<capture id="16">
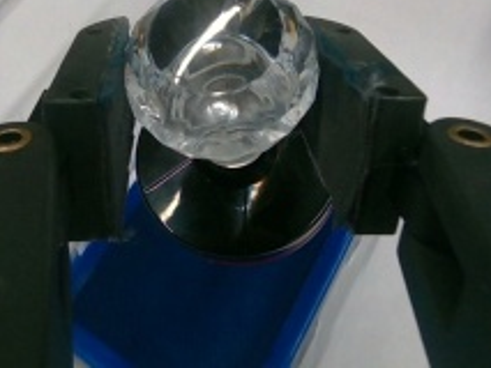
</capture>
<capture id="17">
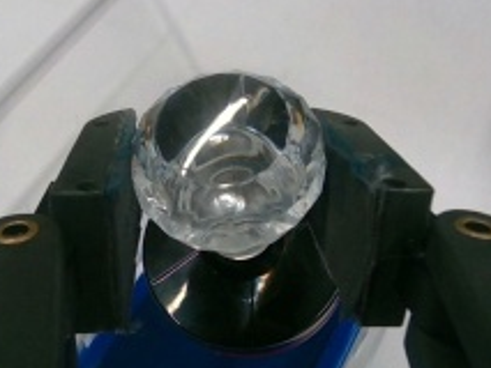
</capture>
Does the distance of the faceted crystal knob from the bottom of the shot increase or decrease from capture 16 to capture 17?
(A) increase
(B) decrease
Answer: (B) decrease
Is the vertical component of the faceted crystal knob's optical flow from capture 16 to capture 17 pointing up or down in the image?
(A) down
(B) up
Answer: (A) down
